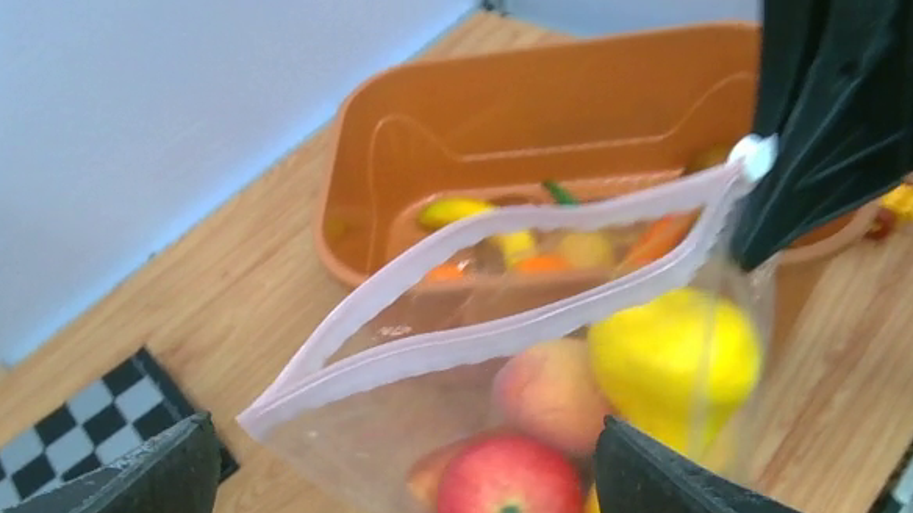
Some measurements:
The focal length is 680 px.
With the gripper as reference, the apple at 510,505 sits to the right.
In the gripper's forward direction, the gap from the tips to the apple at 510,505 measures 2.4 in.
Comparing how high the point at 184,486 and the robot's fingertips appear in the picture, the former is lower.
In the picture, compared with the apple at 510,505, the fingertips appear higher.
